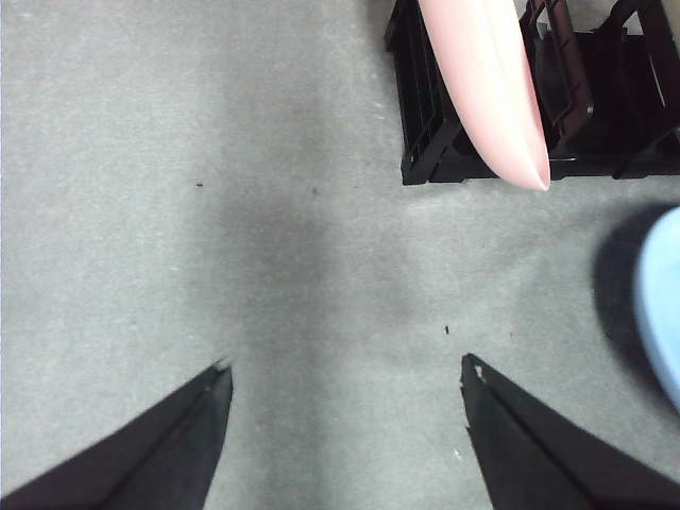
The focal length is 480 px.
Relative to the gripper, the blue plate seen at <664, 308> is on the right.
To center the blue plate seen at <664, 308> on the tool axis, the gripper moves 21.4 cm right and 7.8 cm down.
